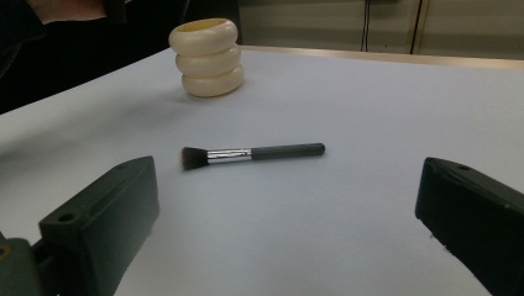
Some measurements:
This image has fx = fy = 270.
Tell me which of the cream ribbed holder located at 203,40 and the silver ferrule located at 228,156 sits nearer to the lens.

The silver ferrule.

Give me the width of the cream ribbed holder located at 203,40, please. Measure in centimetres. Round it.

Approximately 10 cm.

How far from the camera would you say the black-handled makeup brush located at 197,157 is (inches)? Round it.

Approximately 11 in.

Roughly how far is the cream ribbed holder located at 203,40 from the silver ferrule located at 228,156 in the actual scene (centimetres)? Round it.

Approximately 18 cm.

